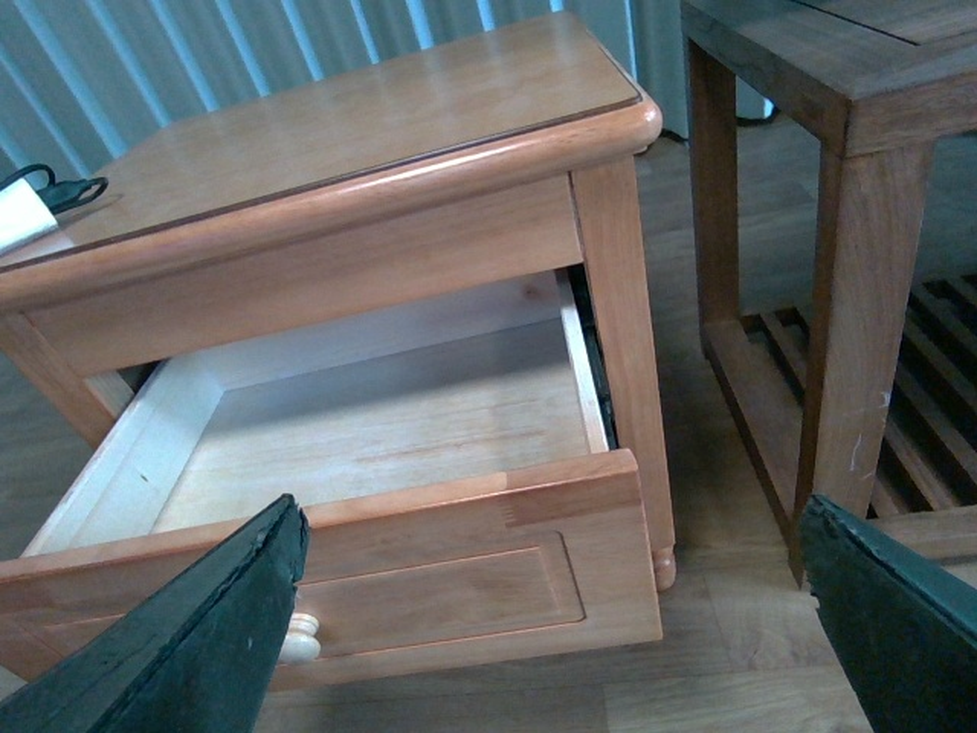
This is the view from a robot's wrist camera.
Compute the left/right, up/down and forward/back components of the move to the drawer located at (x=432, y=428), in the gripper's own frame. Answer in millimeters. Left by 53 mm, down by 203 mm, forward by 311 mm.
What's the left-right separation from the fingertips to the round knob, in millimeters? Left by 104 mm.
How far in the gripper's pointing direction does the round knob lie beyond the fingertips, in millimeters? 119 mm.
